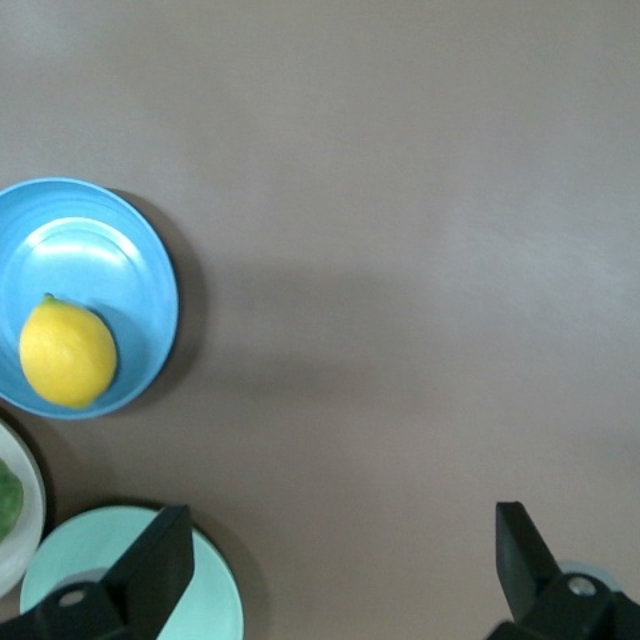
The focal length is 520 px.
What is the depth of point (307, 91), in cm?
41.0
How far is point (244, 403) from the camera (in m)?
0.44
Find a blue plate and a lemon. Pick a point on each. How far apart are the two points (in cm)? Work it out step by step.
Blue plate: pixel (75, 235), depth ≈ 43.2 cm
Lemon: pixel (67, 352), depth ≈ 38.4 cm
Difference in the image plane ≈ 9.9 cm
Depth difference = 43.2 − 38.4 = 4.8 cm
Total distance = √(difference in the image plane² + depth difference²) = √(9.9² + 4.8²) = 11.0 cm
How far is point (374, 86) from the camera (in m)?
0.41
